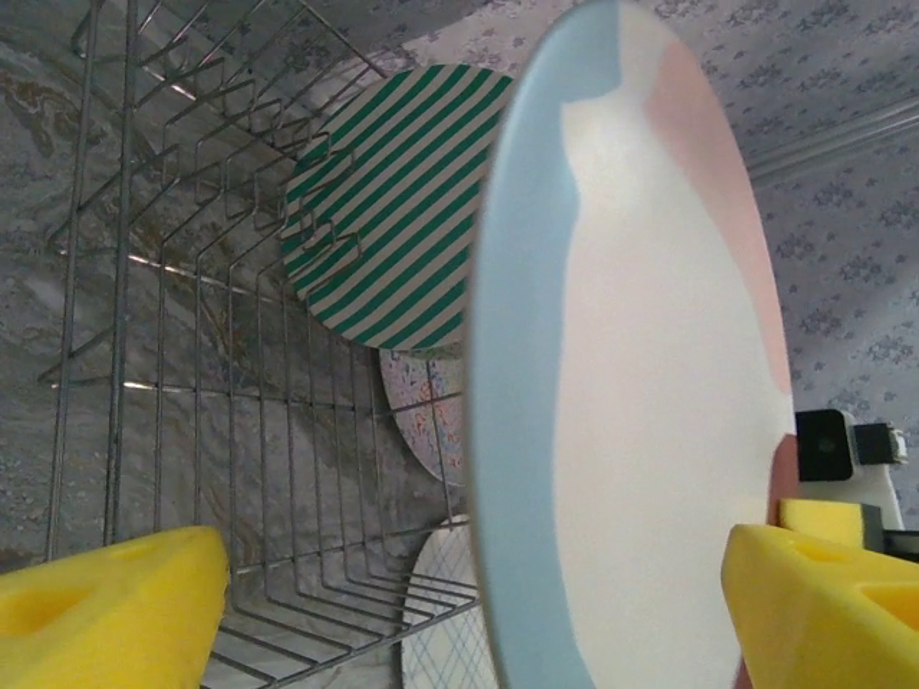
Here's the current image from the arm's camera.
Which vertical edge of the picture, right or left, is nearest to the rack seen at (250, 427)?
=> left
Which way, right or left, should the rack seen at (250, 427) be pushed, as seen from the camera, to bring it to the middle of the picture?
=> right
